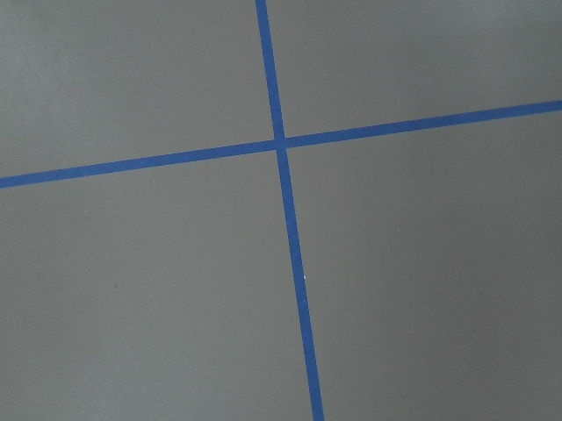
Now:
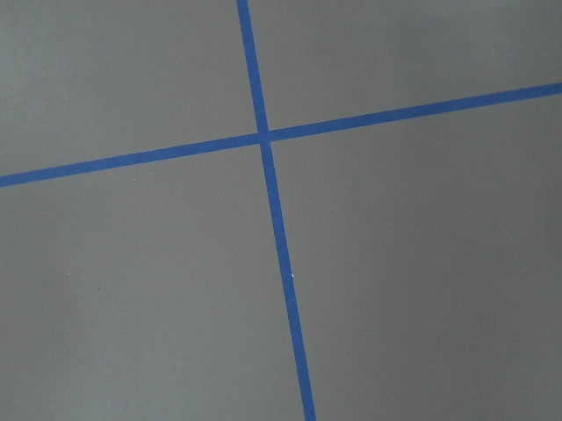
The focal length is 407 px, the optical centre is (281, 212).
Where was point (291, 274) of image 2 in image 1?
[304, 276]
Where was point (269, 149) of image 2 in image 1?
[285, 155]
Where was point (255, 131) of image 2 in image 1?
[271, 137]
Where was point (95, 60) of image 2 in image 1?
[120, 66]
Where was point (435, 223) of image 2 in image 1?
[443, 230]
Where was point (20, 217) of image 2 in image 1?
[41, 214]
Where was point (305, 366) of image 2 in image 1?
[314, 366]
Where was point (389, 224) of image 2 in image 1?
[398, 229]
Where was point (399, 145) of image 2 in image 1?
[410, 154]
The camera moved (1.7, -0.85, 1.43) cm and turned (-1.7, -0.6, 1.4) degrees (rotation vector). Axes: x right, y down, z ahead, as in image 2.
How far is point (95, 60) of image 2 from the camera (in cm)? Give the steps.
Same point in image 1: (120, 66)
Lens distortion: small
With the camera's turn undone = (120, 66) rotated by (1.7, 0.6, -1.4) degrees = (119, 57)
Parallax in x = 119 − 95 = 24 px
Pixels from centre = 119 − 281 = -162 px
Depth = (focal length × move right − pixels from centre × move ahead) / parallax = (407 × 1.7 − (-162) × 1.43) / 24 = (691.9 − (-231.66)) / 24 = 923.56 / 24 = 38.5 cm
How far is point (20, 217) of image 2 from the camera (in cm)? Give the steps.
Same point in image 1: (41, 214)
Lens distortion: small
With the camera's turn undone = (41, 214) rotated by (1.7, 0.6, -1.4) degrees = (47, 208)
Parallax in x = 47 − 20 = 27 px
Pixels from centre = 47 − 281 = -234 px
Depth = (focal length × move right − pixels from centre × move ahead) / parallax = (407 × 1.7 − (-234) × 1.43) / 27 = (691.9 − (-334.62)) / 27 = 1026.52 / 27 = 38.0 cm
